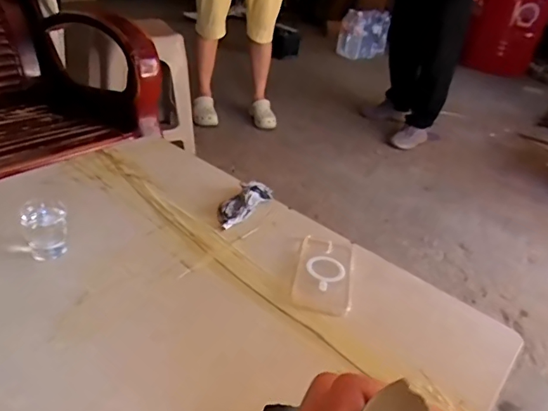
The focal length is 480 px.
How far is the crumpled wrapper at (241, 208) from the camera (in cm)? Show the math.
Opposite edges: (220, 227), (271, 189)
True size ≈ 10.9 cm
Size in the image = √((271 - 220)² + (227 - 189)²) = 64 px
Depth = focal length × true size / size in the image = 480 × 10.9 / 64 = 81.8 cm
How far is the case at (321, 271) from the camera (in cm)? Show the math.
Opposite edges: (321, 239), (321, 313)
True size ≈ 10.8 cm
Size in the image = 313 - 239 = 74 px
Depth = focal length × true size / size in the image = 480 × 10.8 / 74 = 70.1 cm
